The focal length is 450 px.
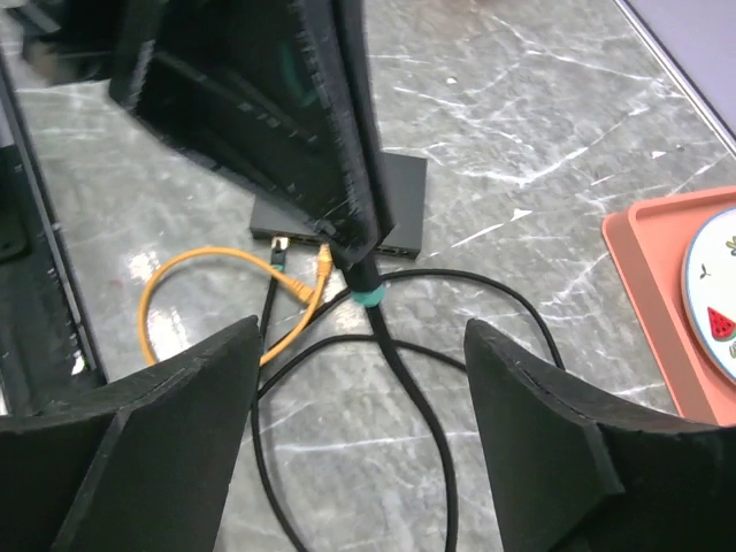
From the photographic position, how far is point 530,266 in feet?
1.490

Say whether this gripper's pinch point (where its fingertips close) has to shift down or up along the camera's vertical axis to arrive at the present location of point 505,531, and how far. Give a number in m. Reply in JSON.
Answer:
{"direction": "down", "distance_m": 0.039}

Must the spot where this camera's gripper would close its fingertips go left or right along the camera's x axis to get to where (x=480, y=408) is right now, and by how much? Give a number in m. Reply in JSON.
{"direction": "right", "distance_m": 0.034}

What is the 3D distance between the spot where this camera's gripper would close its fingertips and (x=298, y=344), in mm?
266

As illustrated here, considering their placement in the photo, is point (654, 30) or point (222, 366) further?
point (654, 30)

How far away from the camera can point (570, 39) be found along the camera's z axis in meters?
0.559

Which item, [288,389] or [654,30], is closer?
[288,389]

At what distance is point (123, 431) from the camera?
70mm

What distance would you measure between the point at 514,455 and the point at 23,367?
42.5cm

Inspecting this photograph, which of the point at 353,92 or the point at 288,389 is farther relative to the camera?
the point at 288,389

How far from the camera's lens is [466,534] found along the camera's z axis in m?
0.370

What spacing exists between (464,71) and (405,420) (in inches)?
15.42

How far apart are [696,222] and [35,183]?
66.4 cm

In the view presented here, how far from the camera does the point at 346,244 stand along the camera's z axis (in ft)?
0.482

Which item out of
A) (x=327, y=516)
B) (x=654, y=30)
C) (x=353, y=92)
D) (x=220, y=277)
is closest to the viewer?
(x=353, y=92)

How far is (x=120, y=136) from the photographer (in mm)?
448

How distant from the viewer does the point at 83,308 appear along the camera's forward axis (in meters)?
0.393

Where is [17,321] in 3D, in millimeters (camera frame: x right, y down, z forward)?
(-305, 40, 380)

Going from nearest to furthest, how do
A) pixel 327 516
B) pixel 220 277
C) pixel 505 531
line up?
1. pixel 505 531
2. pixel 327 516
3. pixel 220 277

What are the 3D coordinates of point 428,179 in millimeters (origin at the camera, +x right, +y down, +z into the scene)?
(54, -98, 472)

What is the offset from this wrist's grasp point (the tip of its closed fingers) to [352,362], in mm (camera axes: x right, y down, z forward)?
(-16, 61, 255)

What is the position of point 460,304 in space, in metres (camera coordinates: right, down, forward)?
(0.080, 0.029, 0.433)

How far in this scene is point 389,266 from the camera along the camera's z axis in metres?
0.437

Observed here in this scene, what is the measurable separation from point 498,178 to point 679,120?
0.833ft

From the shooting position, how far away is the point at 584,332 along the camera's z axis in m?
0.438

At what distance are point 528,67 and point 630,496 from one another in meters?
0.574

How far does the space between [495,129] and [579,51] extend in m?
0.172
